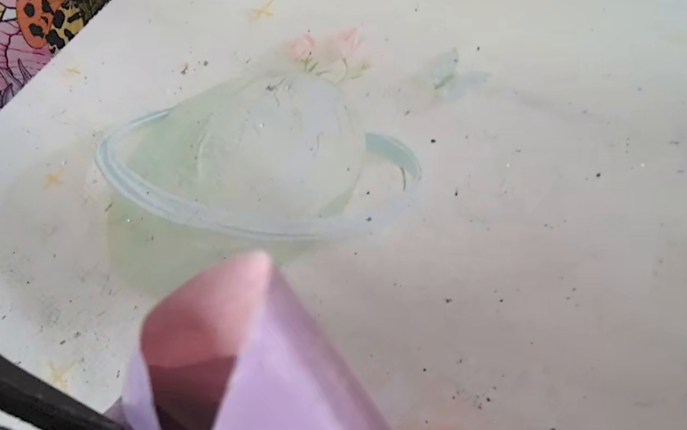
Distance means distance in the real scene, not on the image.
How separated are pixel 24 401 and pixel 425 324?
0.20 m

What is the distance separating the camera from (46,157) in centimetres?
48.0

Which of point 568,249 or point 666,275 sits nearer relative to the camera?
point 666,275

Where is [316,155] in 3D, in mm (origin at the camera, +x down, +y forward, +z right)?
(-33, 384, -20)

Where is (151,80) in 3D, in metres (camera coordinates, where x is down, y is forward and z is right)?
(-0.104, 0.500, -0.169)

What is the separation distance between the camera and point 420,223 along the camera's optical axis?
32.5 centimetres

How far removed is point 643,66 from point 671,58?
14mm

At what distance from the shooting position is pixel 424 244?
0.32 metres

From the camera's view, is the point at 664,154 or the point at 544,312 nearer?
the point at 544,312

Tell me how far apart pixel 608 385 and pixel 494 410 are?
0.161ft

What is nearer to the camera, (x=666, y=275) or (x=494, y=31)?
(x=666, y=275)

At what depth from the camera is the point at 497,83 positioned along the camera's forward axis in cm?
37.6

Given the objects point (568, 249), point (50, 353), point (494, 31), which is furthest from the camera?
point (494, 31)

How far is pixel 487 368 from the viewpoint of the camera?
10.31 inches

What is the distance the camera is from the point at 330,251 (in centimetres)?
33.1

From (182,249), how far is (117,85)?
214 mm

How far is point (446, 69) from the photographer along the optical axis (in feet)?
1.30

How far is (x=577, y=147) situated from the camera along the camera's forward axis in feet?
1.08

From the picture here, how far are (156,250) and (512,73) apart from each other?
0.832ft

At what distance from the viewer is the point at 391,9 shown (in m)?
0.45

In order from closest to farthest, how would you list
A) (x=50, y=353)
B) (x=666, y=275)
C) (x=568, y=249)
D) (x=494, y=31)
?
(x=666, y=275) < (x=568, y=249) < (x=50, y=353) < (x=494, y=31)

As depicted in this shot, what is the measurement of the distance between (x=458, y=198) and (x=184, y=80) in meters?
0.27

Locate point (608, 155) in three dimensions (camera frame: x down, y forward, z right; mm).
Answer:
(-25, 319, 139)
